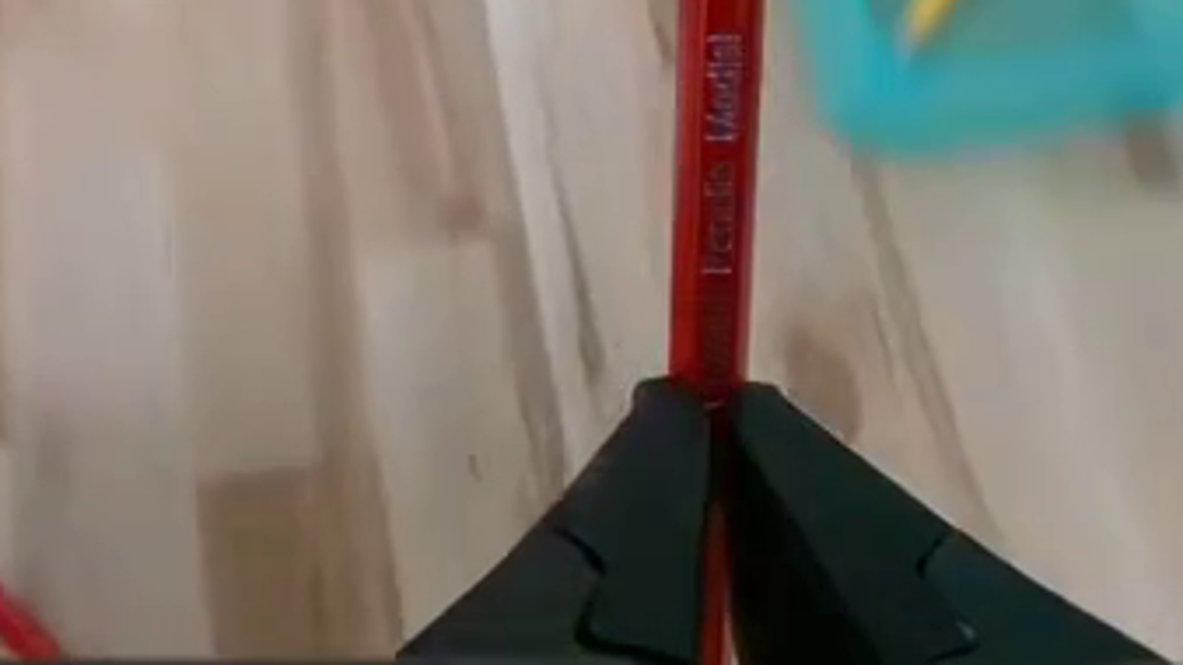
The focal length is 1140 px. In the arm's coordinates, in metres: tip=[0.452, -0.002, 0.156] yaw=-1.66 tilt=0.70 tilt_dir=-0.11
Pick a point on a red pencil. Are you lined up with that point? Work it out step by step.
Red pencil: pixel (719, 61)
Going straight down, the gripper lands at: (662, 568)
Error right in the image: about -0.002 m
Error up in the image: about 0.028 m
Image right, in the arm's axes = (cos(yaw), sin(yaw)) = (cos(-1.66), sin(-1.66)) = (-0.089, -0.996)
Image up, in the arm's axes = (-sin(yaw), cos(yaw)) = (0.996, -0.089)
Move = error right * image right + error up * image up = -0.002 * (-0.089, -0.996) + 0.028 * (0.996, -0.089) = (0.028, -0.001) m
Goal = tip + move = (0.452, -0.002) + (0.028, -0.001) = (0.480, -0.003) m
Distance to move = sqrt(0.028^2 + (-0.001)^2) = 0.028 m
Lined up (within 0.02 m)? 0.028 >= 0.02, so no
